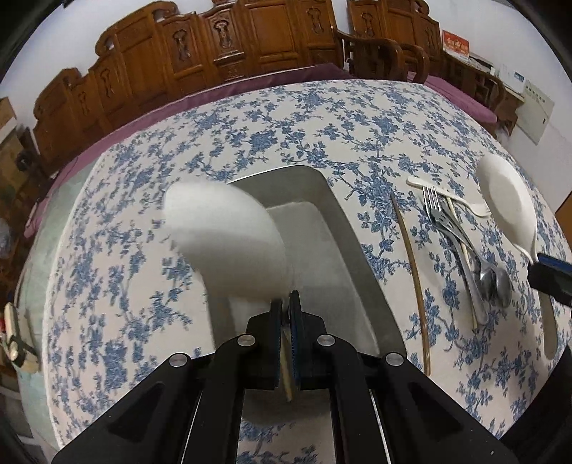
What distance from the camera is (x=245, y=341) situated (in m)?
0.080

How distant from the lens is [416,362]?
15.3 centimetres

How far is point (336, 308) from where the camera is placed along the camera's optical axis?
190 millimetres

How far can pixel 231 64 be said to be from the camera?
2.712 feet

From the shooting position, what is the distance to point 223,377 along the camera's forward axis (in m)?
0.060

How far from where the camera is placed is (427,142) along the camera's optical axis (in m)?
0.308

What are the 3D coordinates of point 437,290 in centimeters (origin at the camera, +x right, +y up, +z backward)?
(15.7, -4.9, -18.4)

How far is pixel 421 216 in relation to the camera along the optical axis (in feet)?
0.756

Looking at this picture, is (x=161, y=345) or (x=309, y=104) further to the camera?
(x=309, y=104)

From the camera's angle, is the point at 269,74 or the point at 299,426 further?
the point at 269,74

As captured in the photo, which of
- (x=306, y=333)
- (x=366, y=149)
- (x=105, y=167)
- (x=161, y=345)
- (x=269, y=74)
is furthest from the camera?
(x=269, y=74)

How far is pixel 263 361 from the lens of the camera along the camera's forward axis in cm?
7.2

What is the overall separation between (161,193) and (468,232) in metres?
0.446

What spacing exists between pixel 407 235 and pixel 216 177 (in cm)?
26.6

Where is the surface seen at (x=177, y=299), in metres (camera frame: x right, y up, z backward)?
(-0.115, -0.060, -0.210)

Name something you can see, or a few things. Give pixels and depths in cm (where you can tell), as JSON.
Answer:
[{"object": "grey metal tray", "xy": [340, 228], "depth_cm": 20.4}, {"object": "white rice paddle", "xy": [229, 239]}]

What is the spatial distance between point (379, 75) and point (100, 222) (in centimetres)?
99.5

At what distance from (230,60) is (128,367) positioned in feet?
4.108
